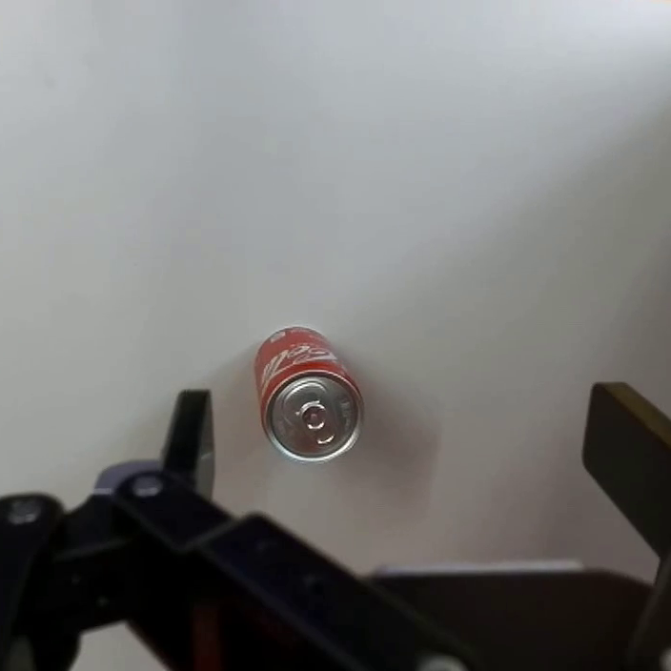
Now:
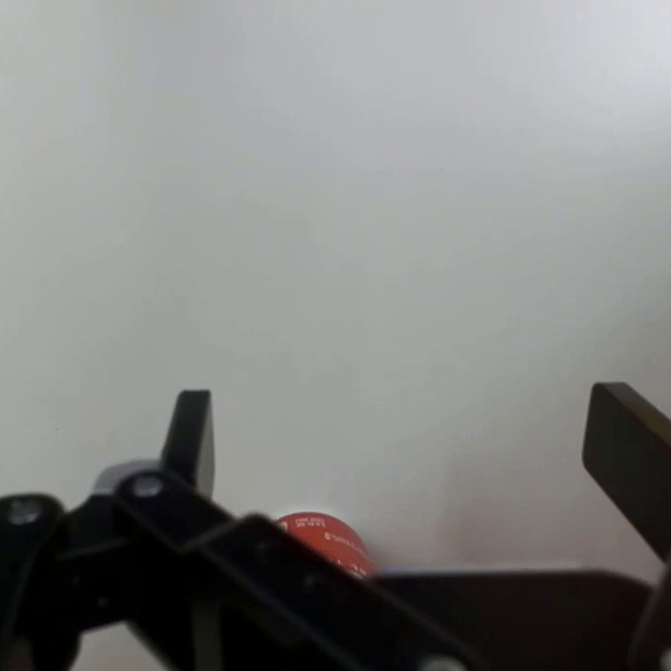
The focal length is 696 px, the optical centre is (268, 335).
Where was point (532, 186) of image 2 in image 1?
[457, 107]
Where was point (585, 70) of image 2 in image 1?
[495, 26]
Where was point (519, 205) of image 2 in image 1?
[448, 120]
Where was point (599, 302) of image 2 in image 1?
[499, 188]
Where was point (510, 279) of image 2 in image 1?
[440, 171]
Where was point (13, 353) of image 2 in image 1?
[107, 214]
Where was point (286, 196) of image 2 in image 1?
[291, 111]
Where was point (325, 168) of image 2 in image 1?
[318, 91]
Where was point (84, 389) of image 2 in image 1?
[153, 240]
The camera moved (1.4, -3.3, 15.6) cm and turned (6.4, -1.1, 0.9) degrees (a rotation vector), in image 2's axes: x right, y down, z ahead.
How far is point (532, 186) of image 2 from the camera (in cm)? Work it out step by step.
Match in image 1: (457, 107)
Lens distortion: small
Corrected for the turn = (457, 107) rotated by (-6.4, 1.1, -0.9) degrees = (463, 186)
Shift in x = 463 - 532 = -69 px
Pixels from centre = 463 - 268 = 195 px
Depth = (focal length * move right - pixels from centre * move ahead) / shift = (696 * 1.4 - 195 * 15.6) / (-69) = (974.4 - 3042) / (-69) = -2067.6 / (-69) = 30.0 cm
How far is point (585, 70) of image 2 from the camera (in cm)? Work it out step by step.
Match in image 1: (495, 26)
Lens distortion: small
Corrected for the turn = (495, 26) rotated by (-6.4, 1.1, -0.9) degrees = (496, 110)
Shift in x = 496 - 585 = -89 px
Pixels from centre = 496 - 268 = 228 px
Depth = (focal length * move right - pixels from centre * move ahead) / shift = (696 * 1.4 - 228 * 15.6) / (-89) = (974.4 - 3556.8) / (-89) = -2582.4 / (-89) = 29.0 cm
